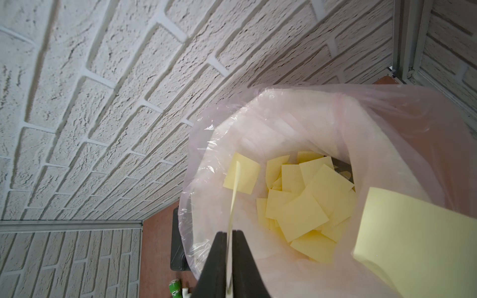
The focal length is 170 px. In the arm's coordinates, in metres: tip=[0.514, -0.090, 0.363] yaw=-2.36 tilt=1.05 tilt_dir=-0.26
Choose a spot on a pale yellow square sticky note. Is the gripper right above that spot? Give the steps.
Pale yellow square sticky note: pixel (300, 215)
Going straight down, the gripper lands at: (332, 228)
Gap right in the image ≈ -0.039 m
Gap up in the image ≈ 0.016 m
Image right, in the arm's axes = (cos(yaw), sin(yaw)) = (cos(-2.36), sin(-2.36)) = (-0.710, -0.704)
Image up, in the arm's axes = (-sin(yaw), cos(yaw)) = (0.704, -0.710)
Move = gap right × image right + gap up × image up = -0.039 × (-0.710, -0.704) + 0.016 × (0.704, -0.710) = (0.039, 0.016) m
Goal = tip + move = (0.514, -0.090) + (0.039, 0.016) = (0.553, -0.074) m
Length of the move = √(0.039² + 0.016²) = 0.042 m
Lined up (within 0.02 m)? 0.042 ≥ 0.02, so no
